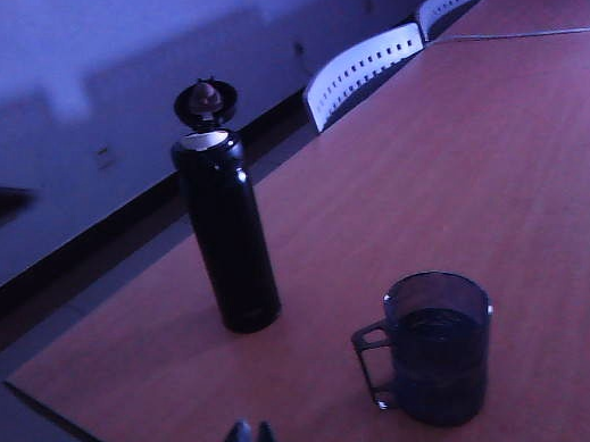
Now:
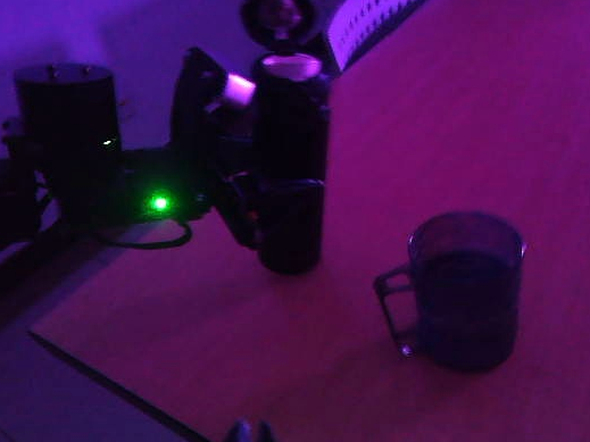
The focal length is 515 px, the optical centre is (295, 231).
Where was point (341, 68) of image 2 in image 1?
[320, 129]
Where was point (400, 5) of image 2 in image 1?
[375, 72]
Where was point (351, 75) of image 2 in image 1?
[328, 137]
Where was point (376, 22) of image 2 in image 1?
[353, 87]
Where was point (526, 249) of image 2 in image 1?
[493, 307]
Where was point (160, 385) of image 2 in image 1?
[138, 440]
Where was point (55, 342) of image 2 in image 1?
[30, 394]
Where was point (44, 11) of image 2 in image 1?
[30, 63]
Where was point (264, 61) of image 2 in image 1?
moved
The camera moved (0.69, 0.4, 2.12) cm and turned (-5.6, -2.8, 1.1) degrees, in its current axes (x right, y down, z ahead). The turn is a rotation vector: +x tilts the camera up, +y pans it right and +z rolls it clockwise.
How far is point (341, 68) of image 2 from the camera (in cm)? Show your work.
Match in image 1: (320, 129)
Lens distortion: small
With the camera's turn undone = (320, 129) rotated by (5.6, 2.8, -1.1) degrees = (344, 74)
Shift in y = 74 - 68 = 6 px, too small to triangulate
Depth by eye ≈ 95.8 cm
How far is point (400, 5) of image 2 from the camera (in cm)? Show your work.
Match in image 1: (375, 72)
Lens distortion: small
With the camera's turn undone = (375, 72) rotated by (5.6, 2.8, -1.1) degrees = (401, 11)
Shift in y = 11 - 5 = 6 px, too small to triangulate
Depth by eye ≈ 113.2 cm
